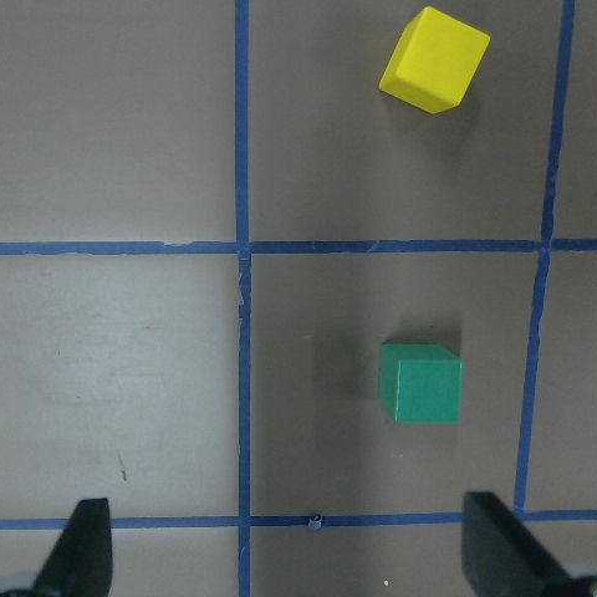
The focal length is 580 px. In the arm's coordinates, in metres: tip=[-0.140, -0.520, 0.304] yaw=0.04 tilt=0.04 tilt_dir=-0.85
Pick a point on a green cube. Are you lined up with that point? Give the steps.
Green cube: at (421, 373)
Where the gripper would land: (246, 317)
Offset right in the picture ≈ 0.127 m
Offset up in the picture ≈ -0.037 m
Picture right, in the arm's axes = (cos(yaw), sin(yaw)) = (cos(0.04), sin(0.04)) = (0.999, 0.040)
Picture up, in the arm's axes = (-sin(yaw), cos(yaw)) = (-0.040, 0.999)
Move = offset right × picture right + offset up × picture up = 0.127 × (0.999, 0.040) + (-0.037) × (-0.040, 0.999) = (0.128, -0.032) m
Target = tip + move = (-0.140, -0.520) + (0.128, -0.032) = (-0.012, -0.552) m
Length of the move = √(0.128² + (-0.032)²) = 0.132 m
Lined up (within 0.02 m)? 0.132 ≥ 0.02, so no
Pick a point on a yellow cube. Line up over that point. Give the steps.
Yellow cube: at (430, 69)
Where the gripper would land: (246, 317)
Offset right in the picture ≈ 0.126 m
Offset up in the picture ≈ 0.176 m
Picture right, in the arm's axes = (cos(yaw), sin(yaw)) = (cos(0.04), sin(0.04)) = (0.999, 0.040)
Picture up, in the arm's axes = (-sin(yaw), cos(yaw)) = (-0.040, 0.999)
Move = offset right × picture right + offset up × picture up = 0.126 × (0.999, 0.040) + 0.176 × (-0.040, 0.999) = (0.119, 0.181) m
Target = tip + move = (-0.140, -0.520) + (0.119, 0.181) = (-0.021, -0.339) m
Length of the move = √(0.119² + 0.181²) = 0.217 m
Already lined up (within 0.02 m)? 0.217 ≥ 0.02, so no
